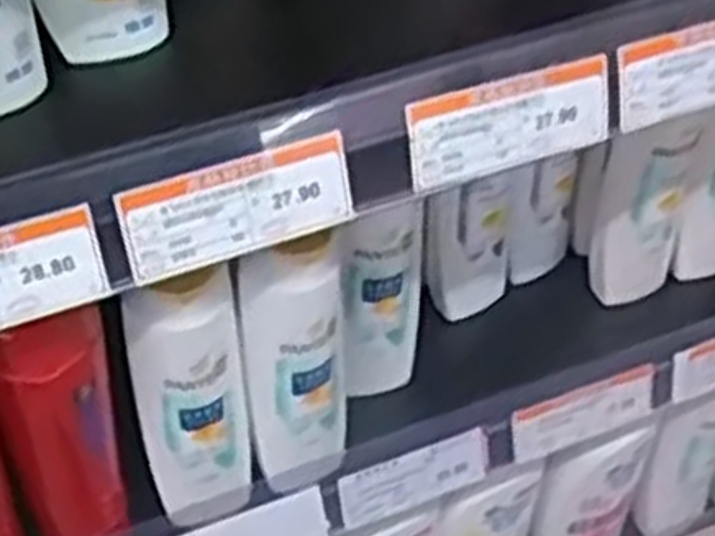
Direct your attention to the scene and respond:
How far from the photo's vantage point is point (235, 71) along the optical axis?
1.952ft

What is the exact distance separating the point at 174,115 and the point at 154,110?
0.033 feet

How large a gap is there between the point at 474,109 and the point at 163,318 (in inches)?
6.47

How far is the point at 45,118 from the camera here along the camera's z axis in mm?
530

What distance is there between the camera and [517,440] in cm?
73.0

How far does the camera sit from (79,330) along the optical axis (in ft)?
1.77

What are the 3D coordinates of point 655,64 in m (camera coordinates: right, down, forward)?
(0.129, -0.088, 0.548)

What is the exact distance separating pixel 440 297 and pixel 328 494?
0.482 feet

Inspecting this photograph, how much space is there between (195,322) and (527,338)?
0.30m

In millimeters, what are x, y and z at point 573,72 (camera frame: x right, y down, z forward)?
(91, -82, 533)

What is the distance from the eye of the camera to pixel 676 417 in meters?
0.84

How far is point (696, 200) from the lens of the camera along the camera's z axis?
29.27 inches

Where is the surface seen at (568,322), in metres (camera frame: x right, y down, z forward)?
(0.134, 0.035, 0.786)

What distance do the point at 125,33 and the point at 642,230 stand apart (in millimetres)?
346

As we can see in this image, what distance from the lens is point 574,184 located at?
2.455 feet

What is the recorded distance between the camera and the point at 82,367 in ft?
1.81

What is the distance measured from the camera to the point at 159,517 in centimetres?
64.9

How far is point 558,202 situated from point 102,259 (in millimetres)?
356
